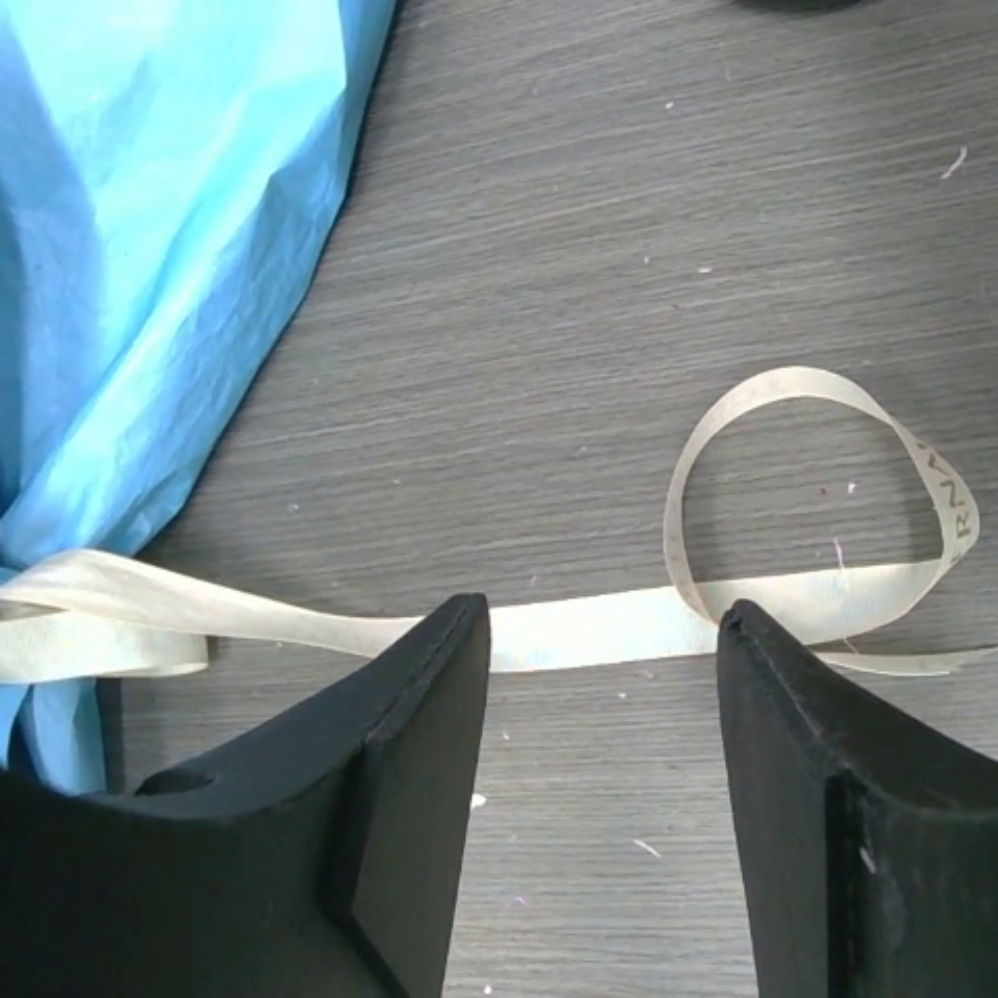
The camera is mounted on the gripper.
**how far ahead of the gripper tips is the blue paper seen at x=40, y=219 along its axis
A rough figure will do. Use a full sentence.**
Along where the gripper points, the separation between its tips and the blue paper seen at x=40, y=219 is 20 cm.

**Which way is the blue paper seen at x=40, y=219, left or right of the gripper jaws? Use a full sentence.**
From the hand's current position, the blue paper seen at x=40, y=219 is to the left.

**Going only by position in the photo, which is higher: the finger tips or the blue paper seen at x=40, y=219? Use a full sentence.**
The blue paper seen at x=40, y=219 is higher in the photo.

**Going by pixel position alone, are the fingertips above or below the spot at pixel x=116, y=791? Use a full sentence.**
In the camera image, the fingertips are above the spot at pixel x=116, y=791.

